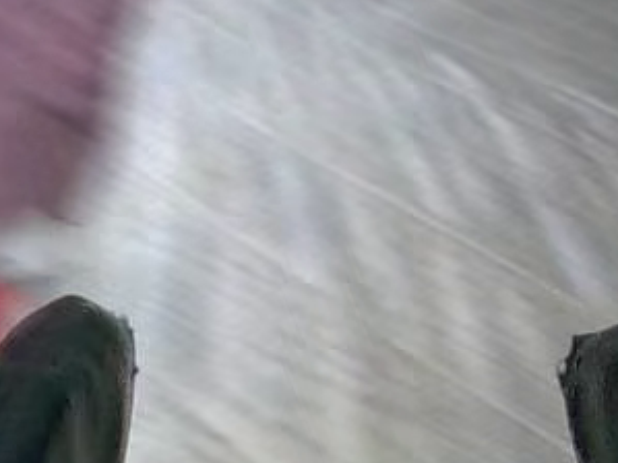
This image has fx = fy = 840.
Prompt: Which is at a greater distance from the camera, pixel (526, 418) or pixel (275, 135)?
Response: pixel (275, 135)

Prompt: Pixel (416, 110) is how far from pixel (373, 46) (millimeters)? Just the number.
Response: 101

Prompt: what depth is pixel (195, 327) at
Measure in millimeters. Just the number.
Response: 325

Prompt: I want to know how far pixel (521, 360) is from the camera. Measure in millimeters. Just the number.
Response: 358

Prompt: Judging from the image, how far is pixel (275, 135) from pixel (497, 162) (millimeters)? Just the number.
Response: 138

Prompt: is pixel (497, 162) further away than 360 millimeters from cam
Write 1 for yes and 0 for no.
Response: 1

Prompt: the depth at pixel (416, 110) (millimeters)? Just the number.
Response: 555

